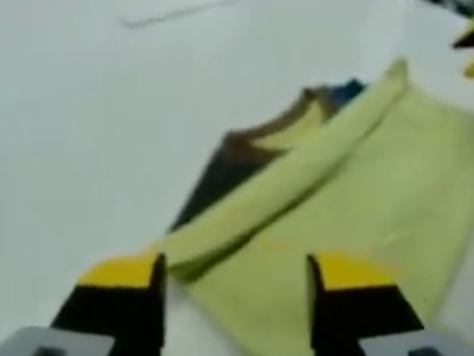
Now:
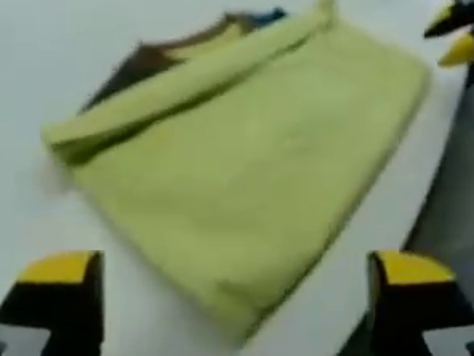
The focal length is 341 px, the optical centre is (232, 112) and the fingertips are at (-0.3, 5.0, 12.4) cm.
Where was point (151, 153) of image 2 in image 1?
[259, 261]
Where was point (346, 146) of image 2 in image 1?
[436, 234]
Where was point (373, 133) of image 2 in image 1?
[458, 216]
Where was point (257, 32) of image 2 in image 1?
[339, 113]
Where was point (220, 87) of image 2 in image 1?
[316, 183]
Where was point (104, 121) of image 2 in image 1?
[212, 235]
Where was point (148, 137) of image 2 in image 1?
[255, 246]
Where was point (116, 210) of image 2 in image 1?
[234, 325]
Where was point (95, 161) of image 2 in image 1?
[207, 275]
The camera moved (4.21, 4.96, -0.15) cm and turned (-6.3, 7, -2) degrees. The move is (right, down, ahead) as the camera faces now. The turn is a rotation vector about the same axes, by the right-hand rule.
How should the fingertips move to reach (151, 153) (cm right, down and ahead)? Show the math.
In image 1: (259, 261)
Lens distortion: too large to triangulate
Estimated depth ≈ 22.1 cm
Right of the camera ≈ -5.4 cm
Down from the camera ≈ 2.7 cm
Offset = (right, down, depth) - fingertips = (-5.4, 2.7, 22.1) - (-0.3, 5.0, 12.4) = (-5.1, -2.3, 9.7) cm
Between the fingers? no
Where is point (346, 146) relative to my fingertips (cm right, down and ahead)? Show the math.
In image 1: (436, 234)
Lens distortion: too large to triangulate
Estimated depth ≈ 26.1 cm
Right of the camera ≈ 9.1 cm
Down from the camera ≈ 2.7 cm
Offset = (right, down, depth) - fingertips = (9.1, 2.7, 26.1) - (-0.3, 5.0, 12.4) = (9.4, -2.3, 13.7) cm
Between the fingers? no
